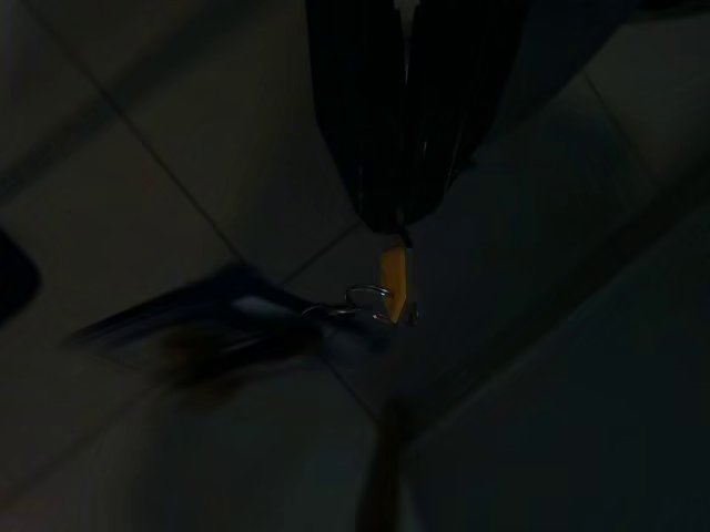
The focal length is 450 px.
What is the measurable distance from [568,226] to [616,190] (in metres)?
0.123

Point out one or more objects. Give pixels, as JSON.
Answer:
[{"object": "metal key ring", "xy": [364, 287]}]

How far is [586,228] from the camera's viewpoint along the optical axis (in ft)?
2.905

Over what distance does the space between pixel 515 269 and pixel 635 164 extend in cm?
32.3

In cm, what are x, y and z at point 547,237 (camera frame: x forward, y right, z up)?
(87.9, 37.6, 4.5)

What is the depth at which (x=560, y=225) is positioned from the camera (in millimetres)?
881

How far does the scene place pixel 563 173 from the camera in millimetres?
879

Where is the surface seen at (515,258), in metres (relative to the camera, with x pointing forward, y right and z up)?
(0.867, 0.309, 0.004)

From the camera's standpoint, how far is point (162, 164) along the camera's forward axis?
0.683 m

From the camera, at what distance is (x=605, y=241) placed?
0.879 meters

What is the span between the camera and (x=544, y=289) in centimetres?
85.9

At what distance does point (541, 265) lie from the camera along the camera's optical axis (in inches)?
34.27

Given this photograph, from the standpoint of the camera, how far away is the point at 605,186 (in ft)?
2.908

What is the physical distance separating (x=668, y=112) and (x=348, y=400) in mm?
829
